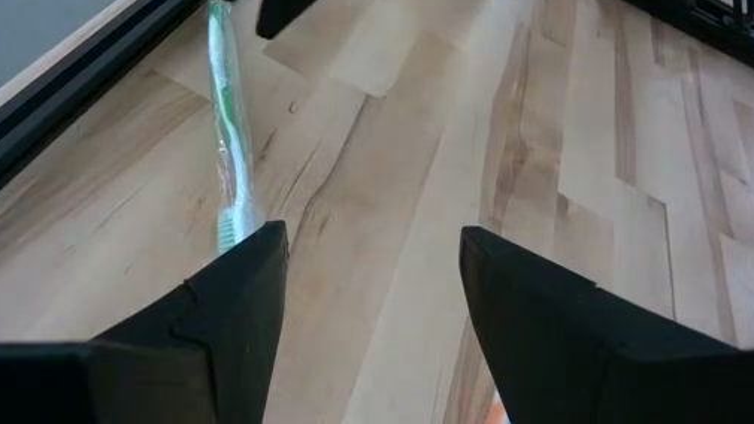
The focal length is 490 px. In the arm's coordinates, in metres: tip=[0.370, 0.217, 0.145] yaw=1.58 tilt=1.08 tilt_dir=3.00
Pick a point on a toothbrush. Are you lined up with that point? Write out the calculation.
Toothbrush: pixel (235, 217)
Where the gripper would land if it went straight down: (278, 397)
Error right in the picture ~ -0.029 m
Error up in the picture ~ 0.076 m
Picture right, in the arm's axes = (cos(yaw), sin(yaw)) = (cos(1.58), sin(1.58)) = (-0.009, 1.000)
Picture up, in the arm's axes = (-sin(yaw), cos(yaw)) = (-1.000, -0.009)
Move = error right * picture right + error up * picture up = -0.029 * (-0.009, 1.000) + 0.076 * (-1.000, -0.009) = (-0.076, -0.030) m
New position = tip + move = (0.370, 0.217) + (-0.076, -0.030) = (0.294, 0.187) m
Length of the move = sqrt((-0.076)**2 + (-0.030)**2) = 0.082 m
Lined up (within 0.02 m)? 0.082 >= 0.02, so no
